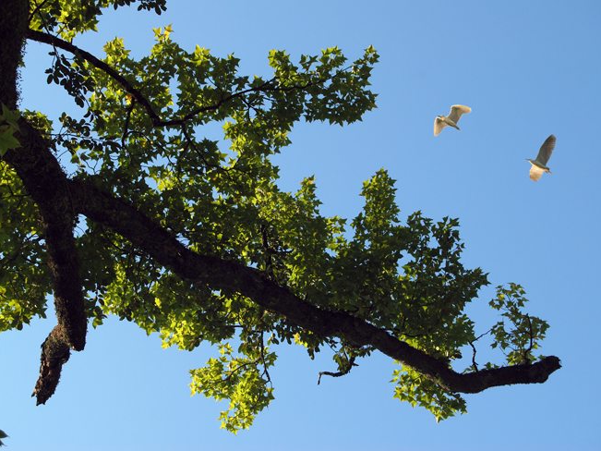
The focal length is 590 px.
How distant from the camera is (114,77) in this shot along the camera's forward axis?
1122 centimetres

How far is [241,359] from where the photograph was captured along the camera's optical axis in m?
15.2

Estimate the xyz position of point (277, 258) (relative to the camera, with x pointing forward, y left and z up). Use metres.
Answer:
(13.03, 0.51, -0.72)

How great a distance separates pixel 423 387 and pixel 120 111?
30.9 ft

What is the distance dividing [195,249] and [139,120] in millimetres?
2952

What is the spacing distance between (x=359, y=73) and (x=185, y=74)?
3595mm

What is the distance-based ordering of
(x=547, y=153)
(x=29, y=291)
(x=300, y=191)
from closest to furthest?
(x=29, y=291), (x=300, y=191), (x=547, y=153)

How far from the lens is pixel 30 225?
11576 mm

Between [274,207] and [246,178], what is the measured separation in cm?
126

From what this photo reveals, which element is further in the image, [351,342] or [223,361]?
[223,361]

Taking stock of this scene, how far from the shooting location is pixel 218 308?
1320 cm

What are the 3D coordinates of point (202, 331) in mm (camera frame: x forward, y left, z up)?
(13803, 2280, -2462)

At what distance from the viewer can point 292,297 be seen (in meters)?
11.6

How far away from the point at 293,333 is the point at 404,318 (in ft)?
8.23

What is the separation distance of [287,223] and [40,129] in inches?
217

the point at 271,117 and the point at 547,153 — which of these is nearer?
the point at 271,117

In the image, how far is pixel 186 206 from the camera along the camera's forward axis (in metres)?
12.5

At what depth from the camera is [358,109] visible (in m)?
12.4

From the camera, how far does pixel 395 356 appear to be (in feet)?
39.9

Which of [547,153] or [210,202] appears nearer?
[210,202]

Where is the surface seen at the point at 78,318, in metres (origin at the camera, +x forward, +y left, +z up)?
(10.68, 4.02, -1.68)

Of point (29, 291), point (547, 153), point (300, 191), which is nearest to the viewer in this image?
point (29, 291)

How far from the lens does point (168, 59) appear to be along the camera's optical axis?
12.4 meters
